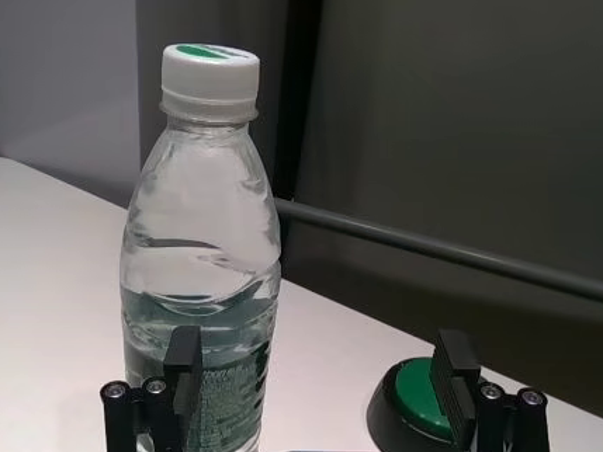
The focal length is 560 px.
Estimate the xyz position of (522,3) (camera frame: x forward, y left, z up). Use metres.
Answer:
(0.693, -0.263, 0.265)

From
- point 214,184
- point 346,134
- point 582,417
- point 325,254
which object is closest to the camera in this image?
point 214,184

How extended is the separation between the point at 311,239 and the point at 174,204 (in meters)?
0.770

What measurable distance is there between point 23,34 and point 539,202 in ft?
2.147

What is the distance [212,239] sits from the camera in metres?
0.175

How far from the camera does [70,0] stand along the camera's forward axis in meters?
0.531

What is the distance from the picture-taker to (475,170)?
0.781 metres

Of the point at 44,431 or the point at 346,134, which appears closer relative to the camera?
the point at 44,431

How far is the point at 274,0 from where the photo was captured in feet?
2.517

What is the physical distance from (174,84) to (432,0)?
0.643m

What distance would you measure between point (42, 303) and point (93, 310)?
39 millimetres

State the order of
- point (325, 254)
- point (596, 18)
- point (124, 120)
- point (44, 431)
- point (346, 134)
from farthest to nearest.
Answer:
point (325, 254) → point (346, 134) → point (596, 18) → point (124, 120) → point (44, 431)

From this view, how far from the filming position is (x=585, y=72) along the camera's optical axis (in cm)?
68.9

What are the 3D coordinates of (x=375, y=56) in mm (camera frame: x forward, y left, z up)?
(788, -102, 231)

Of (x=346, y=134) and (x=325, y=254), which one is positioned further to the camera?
(x=325, y=254)

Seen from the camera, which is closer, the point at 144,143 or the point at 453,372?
the point at 453,372

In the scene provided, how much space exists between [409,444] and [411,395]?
0.028 metres

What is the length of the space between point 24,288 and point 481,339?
69.0 centimetres

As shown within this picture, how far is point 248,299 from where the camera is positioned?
0.192 meters

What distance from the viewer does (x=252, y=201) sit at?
188 mm

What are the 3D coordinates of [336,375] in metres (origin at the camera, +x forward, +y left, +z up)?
(0.381, -0.025, -0.105)

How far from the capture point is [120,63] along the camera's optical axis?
0.535 m

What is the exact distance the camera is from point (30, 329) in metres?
0.381
